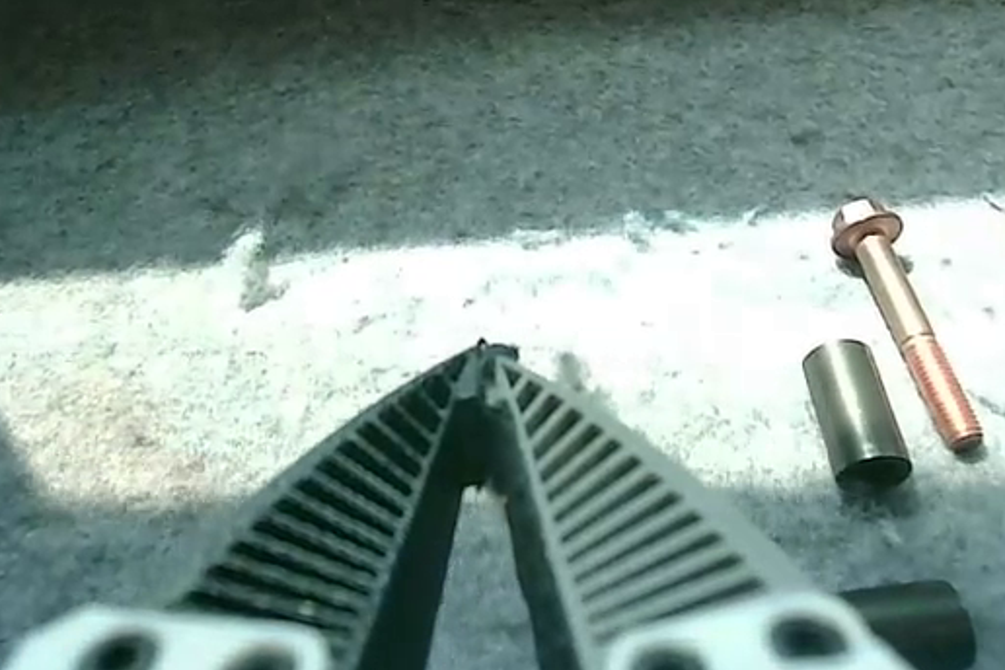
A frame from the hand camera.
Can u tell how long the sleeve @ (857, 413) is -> approx. 1.4 in
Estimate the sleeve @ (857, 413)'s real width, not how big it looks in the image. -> approx. 0.7 in
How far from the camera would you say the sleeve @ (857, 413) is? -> approx. 8.3 in
